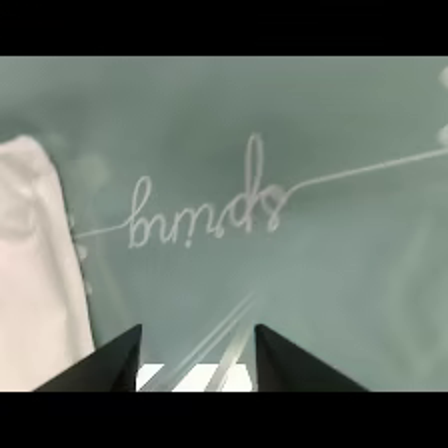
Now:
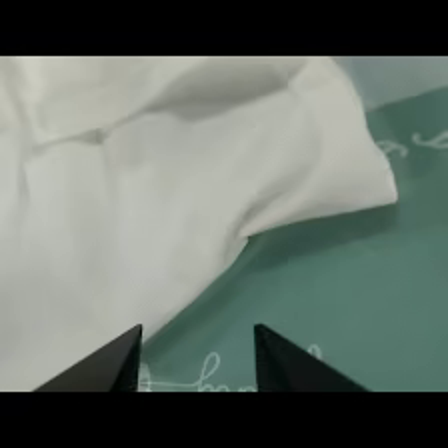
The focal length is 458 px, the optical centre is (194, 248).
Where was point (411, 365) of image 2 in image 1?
[363, 128]
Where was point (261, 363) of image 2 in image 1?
on the gripper
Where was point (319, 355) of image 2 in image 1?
[261, 147]
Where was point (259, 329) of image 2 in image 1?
on the gripper
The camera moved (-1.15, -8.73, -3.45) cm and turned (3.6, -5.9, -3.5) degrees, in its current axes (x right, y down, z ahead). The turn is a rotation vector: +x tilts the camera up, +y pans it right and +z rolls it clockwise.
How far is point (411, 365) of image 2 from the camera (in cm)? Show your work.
Match in image 1: (363, 128)
Lens distortion: small
Corrected for the turn = (363, 128) rotated by (-3.6, 5.9, 3.5) degrees = (423, 166)
Disparity in y = 166 - 365 = -199 px
Pixels from centre = 166 - 248 = -82 px
Depth = (focal length · move down - pixels from centre · move ahead) / disparity = (458 · (-8.73) - (-82) · (-3.45)) / (-199) = (-3998.34 - 282.9) / (-199) = -4281.24 / (-199) = 21.5 cm
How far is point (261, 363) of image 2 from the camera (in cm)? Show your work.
Match in image 1: it moves with the camera, so can't triangulate
Estimated depth ≈ 18.2 cm
